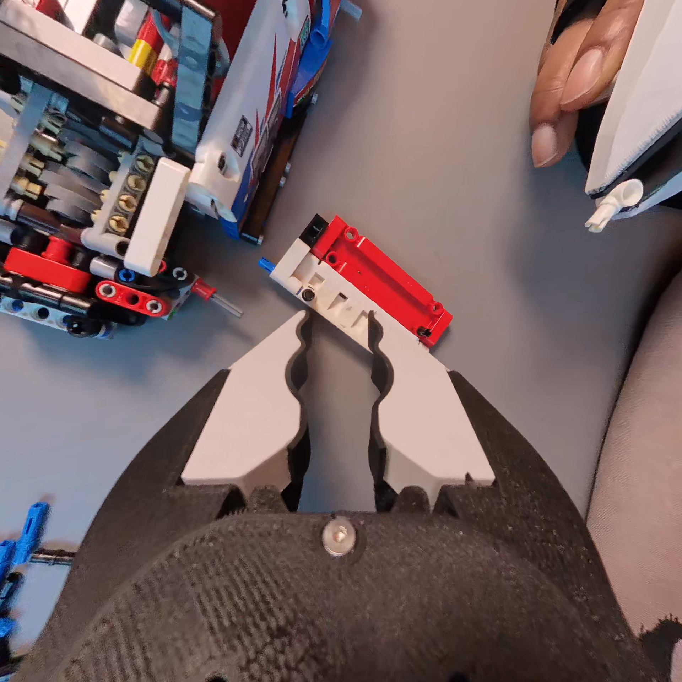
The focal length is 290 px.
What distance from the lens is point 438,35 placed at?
0.562 feet

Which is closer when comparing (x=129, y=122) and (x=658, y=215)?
(x=129, y=122)

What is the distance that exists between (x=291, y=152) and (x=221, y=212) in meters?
0.061

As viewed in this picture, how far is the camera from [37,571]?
0.413 feet

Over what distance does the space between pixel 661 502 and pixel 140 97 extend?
32.8cm

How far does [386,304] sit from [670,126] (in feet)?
0.364

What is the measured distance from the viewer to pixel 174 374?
0.455ft

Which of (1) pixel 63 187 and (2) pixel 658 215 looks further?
(2) pixel 658 215

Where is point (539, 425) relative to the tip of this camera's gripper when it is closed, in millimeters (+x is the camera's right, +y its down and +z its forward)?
(140, 74, 50)

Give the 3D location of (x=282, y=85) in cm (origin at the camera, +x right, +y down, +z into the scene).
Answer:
(-2.4, -10.2, 11.5)

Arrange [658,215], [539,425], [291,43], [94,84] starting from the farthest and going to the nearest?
[658,215] → [539,425] → [291,43] → [94,84]

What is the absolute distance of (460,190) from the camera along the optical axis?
0.179 m

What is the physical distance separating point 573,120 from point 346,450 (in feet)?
0.609

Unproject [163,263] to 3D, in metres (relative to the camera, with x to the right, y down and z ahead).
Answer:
(-0.069, -0.030, 0.112)

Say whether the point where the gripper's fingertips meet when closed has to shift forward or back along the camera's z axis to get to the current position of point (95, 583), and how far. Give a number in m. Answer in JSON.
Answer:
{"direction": "back", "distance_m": 0.105}

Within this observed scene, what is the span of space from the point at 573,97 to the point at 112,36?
0.191m

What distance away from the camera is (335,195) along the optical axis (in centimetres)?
15.8

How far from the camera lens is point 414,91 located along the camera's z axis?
0.169 meters

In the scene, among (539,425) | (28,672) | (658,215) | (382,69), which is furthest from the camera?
(658,215)

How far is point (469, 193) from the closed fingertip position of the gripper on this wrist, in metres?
0.117

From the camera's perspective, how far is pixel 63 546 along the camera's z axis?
128 mm

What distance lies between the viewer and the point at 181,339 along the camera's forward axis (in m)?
0.139

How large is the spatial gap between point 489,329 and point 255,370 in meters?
0.159

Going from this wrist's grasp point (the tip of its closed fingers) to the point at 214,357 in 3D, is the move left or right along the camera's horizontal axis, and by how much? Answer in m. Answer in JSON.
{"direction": "left", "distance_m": 0.064}

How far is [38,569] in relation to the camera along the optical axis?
12.6 cm

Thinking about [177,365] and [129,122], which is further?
[177,365]

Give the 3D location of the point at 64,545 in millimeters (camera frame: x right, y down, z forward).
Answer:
(-124, 92, 128)
